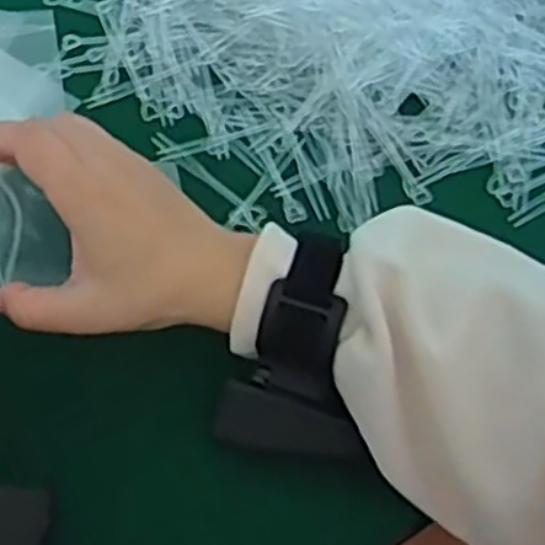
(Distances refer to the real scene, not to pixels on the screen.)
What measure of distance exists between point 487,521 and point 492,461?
0.029 m

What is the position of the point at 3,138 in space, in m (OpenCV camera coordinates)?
(-0.122, -0.061, 0.377)

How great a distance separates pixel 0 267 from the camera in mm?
407

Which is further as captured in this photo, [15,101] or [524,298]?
[15,101]

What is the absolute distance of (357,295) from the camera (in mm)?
383

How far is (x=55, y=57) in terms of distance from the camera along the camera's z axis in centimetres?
53.8

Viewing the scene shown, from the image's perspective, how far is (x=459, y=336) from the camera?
386 mm

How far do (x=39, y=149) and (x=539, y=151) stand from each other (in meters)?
0.297

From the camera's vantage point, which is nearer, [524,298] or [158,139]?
[524,298]

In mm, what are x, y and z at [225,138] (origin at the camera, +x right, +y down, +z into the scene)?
(-28, -81, 519)

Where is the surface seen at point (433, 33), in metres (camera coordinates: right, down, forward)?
(0.098, -0.147, 0.537)

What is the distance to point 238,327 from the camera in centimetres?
39.9

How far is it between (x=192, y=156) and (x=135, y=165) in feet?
0.376

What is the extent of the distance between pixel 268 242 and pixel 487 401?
115mm

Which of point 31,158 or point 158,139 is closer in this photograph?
point 31,158

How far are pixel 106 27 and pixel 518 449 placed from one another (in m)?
0.351

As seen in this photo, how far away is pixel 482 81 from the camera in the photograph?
54.0 centimetres

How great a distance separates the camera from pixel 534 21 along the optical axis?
1.874ft

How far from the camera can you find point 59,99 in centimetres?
52.2

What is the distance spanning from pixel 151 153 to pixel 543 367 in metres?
0.247

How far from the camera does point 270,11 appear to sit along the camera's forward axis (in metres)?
0.542
